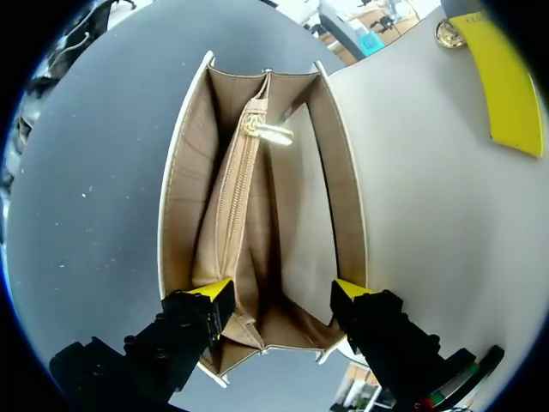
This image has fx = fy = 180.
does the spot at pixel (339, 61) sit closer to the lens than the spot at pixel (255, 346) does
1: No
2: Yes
1
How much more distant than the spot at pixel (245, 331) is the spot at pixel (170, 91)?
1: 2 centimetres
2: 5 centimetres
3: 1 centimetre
2
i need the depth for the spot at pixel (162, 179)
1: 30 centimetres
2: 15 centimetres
2
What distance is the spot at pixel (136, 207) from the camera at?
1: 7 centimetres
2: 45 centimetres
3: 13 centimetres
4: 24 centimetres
3
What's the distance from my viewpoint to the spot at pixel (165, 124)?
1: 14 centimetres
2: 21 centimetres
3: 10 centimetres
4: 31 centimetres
1
